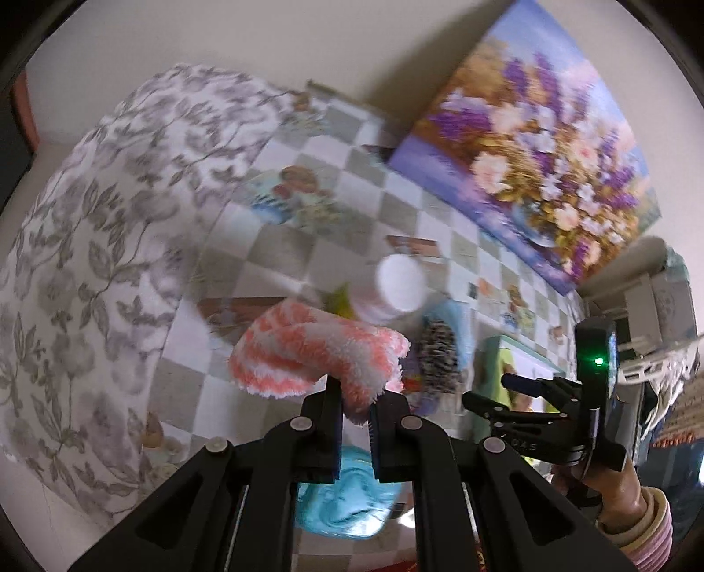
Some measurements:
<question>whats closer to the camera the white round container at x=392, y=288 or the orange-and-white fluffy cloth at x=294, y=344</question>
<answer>The orange-and-white fluffy cloth.</answer>
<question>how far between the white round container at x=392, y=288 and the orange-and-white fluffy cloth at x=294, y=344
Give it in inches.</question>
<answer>4.6 inches.</answer>
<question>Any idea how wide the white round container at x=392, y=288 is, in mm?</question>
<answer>46 millimetres.</answer>
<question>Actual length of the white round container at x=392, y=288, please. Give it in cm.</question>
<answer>7.2 centimetres.</answer>
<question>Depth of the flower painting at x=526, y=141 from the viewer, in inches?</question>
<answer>12.1 inches.</answer>
